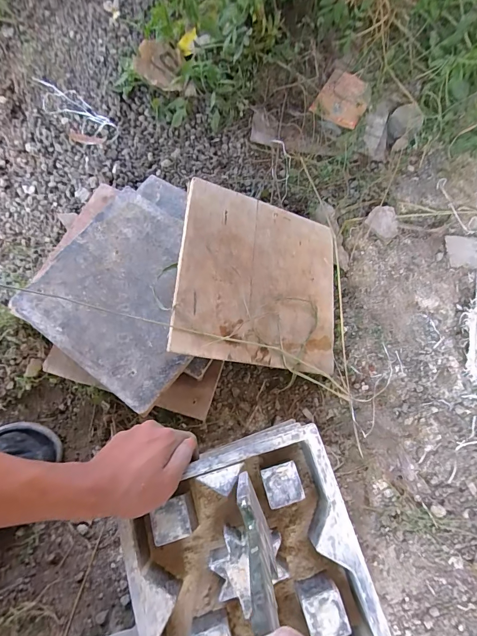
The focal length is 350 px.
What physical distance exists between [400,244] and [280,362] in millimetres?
303

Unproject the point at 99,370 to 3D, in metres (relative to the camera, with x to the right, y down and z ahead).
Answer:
(-0.184, 0.070, 0.459)

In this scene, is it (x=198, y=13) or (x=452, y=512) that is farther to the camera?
(x=198, y=13)

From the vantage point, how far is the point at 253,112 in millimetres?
625

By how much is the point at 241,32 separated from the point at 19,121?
1.400 feet

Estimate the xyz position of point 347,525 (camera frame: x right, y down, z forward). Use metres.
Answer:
(0.111, 0.212, 0.354)

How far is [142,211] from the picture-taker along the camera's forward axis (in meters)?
0.531

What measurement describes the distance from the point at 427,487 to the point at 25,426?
0.574m

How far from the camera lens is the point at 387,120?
2.081ft

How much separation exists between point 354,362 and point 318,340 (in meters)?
0.070

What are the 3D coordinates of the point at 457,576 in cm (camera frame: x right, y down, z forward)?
(28.4, 33.6, 45.0)

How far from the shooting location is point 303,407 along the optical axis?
521 millimetres

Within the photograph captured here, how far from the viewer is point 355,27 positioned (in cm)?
61.0

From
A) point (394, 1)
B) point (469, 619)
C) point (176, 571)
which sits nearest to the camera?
point (176, 571)

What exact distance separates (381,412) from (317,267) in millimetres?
238

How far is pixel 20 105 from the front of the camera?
642mm

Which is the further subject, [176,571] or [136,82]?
[136,82]

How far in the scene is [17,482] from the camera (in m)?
0.283

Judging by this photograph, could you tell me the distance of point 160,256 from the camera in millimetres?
510

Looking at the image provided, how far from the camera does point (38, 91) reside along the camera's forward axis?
0.642 metres

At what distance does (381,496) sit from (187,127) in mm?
686

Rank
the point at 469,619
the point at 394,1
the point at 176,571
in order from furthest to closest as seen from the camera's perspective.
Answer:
the point at 394,1 → the point at 469,619 → the point at 176,571
